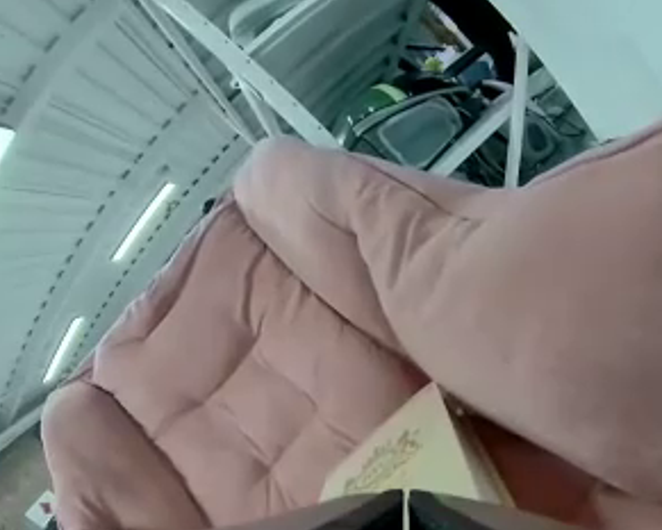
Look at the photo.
How far off is the spot at pixel (101, 497) from whoever took this picture? Answer in m. No need to be exact. Answer in JSON. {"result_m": 0.38}
How far is the spot at pixel (342, 210) from me, looking through this camera? Answer in m. No need to be exact. Answer in JSON. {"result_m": 0.40}
is the spot at pixel (435, 221) more distant from the lens than the spot at pixel (319, 355)
Answer in JSON. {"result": false}
How far from the spot at pixel (435, 221) is the spot at pixel (224, 101)? Answer in m. No need to be exact. Answer in JSON. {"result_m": 1.53}
Work out which of the spot at pixel (187, 406) and the spot at pixel (224, 101) is closer to the camera. Answer in JSON. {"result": "spot at pixel (187, 406)"}
0.11 meters — is the spot at pixel (524, 396) closer than that to the camera? Answer in JSON. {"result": false}
